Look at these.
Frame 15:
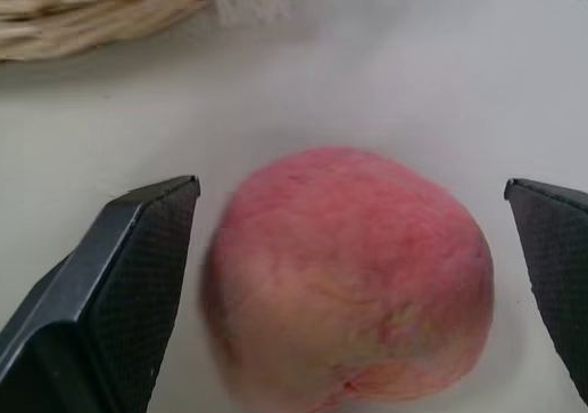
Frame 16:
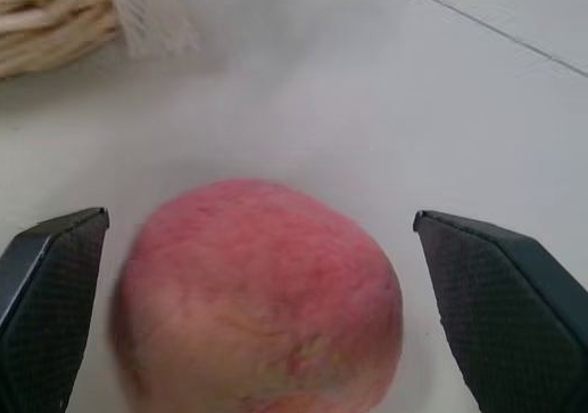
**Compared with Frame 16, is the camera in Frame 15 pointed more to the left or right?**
left

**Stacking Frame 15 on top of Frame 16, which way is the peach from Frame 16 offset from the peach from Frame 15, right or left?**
left

